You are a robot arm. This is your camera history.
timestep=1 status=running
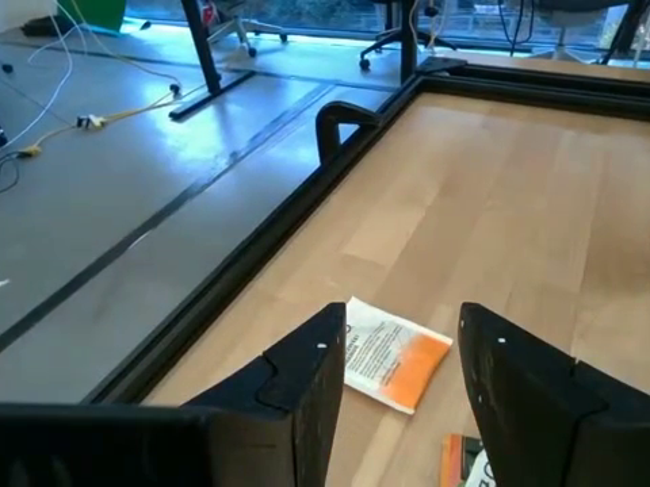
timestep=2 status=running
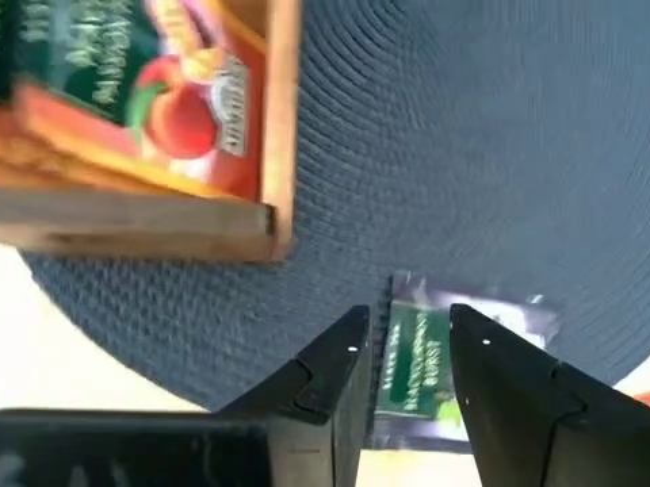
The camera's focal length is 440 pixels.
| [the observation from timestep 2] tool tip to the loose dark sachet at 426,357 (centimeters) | 6.9 |
